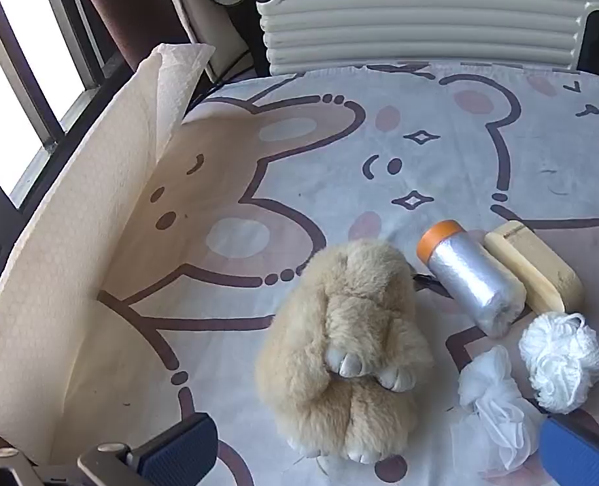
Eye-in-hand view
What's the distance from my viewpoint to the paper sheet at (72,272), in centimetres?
37.6 centimetres
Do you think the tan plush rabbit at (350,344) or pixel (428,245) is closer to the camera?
The tan plush rabbit at (350,344)
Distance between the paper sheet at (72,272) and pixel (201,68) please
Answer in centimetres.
29.9 centimetres
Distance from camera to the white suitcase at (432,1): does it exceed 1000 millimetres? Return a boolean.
False
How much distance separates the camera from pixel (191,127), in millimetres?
620 millimetres
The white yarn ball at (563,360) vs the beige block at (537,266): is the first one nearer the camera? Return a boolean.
True
